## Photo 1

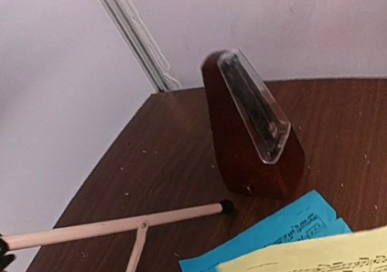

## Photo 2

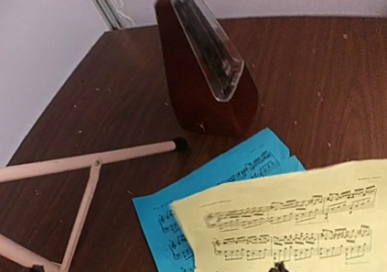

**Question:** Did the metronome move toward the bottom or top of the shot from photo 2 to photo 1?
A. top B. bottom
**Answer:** B.

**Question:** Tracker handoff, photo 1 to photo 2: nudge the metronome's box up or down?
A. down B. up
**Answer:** B.

